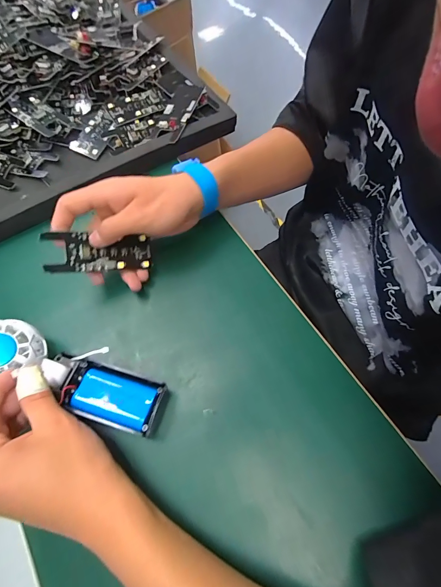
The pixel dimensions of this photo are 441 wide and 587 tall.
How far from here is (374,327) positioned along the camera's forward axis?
1.271 ft

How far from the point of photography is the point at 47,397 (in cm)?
23.7

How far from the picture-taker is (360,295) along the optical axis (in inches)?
16.08

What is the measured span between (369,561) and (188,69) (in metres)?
1.205

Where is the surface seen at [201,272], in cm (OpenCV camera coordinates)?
(-2.1, -2.3, 34.7)

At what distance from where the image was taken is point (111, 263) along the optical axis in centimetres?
30.6

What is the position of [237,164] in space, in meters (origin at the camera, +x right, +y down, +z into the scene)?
(0.017, -0.136, 0.331)

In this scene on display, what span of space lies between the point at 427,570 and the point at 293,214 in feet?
1.441

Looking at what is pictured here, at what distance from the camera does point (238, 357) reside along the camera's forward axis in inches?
12.44

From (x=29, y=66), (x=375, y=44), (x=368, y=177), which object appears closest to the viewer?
(x=375, y=44)

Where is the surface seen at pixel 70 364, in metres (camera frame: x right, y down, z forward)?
(-0.134, 0.064, 0.281)

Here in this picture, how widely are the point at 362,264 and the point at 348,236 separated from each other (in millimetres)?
43

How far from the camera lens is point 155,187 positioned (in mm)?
287

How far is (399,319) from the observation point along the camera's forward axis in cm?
28.5

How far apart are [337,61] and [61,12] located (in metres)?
0.427

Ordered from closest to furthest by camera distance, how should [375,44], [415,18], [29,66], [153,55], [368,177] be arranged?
[415,18] < [375,44] < [368,177] < [29,66] < [153,55]

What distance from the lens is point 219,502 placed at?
0.819ft

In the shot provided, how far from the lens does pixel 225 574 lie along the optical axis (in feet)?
0.687

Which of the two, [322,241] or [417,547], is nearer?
[417,547]

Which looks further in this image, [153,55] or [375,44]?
[153,55]

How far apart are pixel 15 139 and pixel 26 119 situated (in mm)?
30

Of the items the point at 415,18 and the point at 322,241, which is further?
the point at 322,241

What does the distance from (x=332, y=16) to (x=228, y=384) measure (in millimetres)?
375
